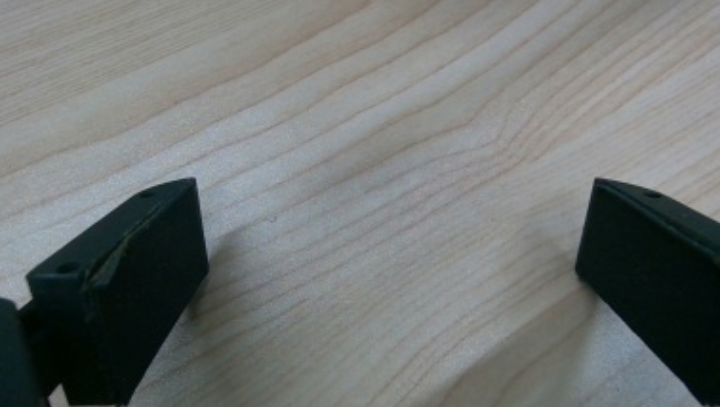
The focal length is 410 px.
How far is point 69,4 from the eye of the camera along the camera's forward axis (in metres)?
0.151

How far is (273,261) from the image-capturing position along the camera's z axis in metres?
0.110

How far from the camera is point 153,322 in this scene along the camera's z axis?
2.87 inches

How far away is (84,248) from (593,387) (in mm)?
111

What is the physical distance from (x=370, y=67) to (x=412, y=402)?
0.333 feet

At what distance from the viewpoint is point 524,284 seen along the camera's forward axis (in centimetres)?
10.9

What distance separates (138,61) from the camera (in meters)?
0.140

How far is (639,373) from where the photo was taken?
10.1 cm

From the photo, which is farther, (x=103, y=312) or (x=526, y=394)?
(x=526, y=394)

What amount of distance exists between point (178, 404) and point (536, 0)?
0.571ft

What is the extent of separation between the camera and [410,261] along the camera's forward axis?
11.1 centimetres

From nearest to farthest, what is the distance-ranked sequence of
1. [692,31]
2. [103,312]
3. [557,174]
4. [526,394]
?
[103,312], [526,394], [557,174], [692,31]

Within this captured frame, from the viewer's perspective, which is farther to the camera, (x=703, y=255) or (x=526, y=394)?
(x=526, y=394)

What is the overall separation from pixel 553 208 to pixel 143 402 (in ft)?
0.384

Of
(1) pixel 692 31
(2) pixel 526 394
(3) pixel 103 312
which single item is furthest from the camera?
(1) pixel 692 31

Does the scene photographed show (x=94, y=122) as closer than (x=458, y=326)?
No

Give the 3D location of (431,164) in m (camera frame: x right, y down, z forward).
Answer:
(0.021, -0.012, 0.123)

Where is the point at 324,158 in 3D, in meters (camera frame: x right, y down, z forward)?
(-0.011, -0.013, 0.124)

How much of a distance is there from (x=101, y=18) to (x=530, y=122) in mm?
156

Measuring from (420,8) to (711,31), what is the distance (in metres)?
0.107

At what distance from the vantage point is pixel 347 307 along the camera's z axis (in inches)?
4.17

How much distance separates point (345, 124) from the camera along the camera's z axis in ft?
0.423

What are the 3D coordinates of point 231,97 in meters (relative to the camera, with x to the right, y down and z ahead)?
(-0.042, -0.034, 0.134)
